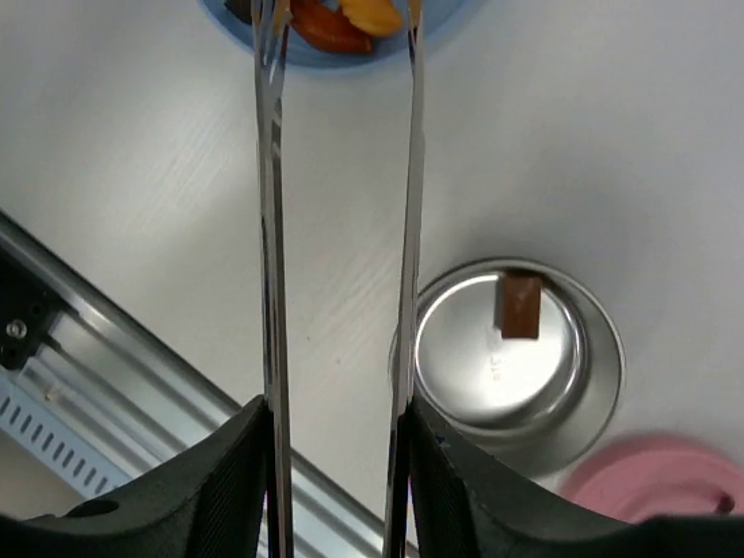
how far the pink lid at pixel 643,477 from gripper fingers
(Unit: inches) Format: JSON
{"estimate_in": 10}

How far ahead of your fingertips is the blue plate at pixel 315,57, counting only the way the gripper faces? (Unit: inches) Format: JSON
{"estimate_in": 10}

Identify whether the blue plate at pixel 315,57 is left or right of the gripper in the image. Format: JSON
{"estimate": "left"}

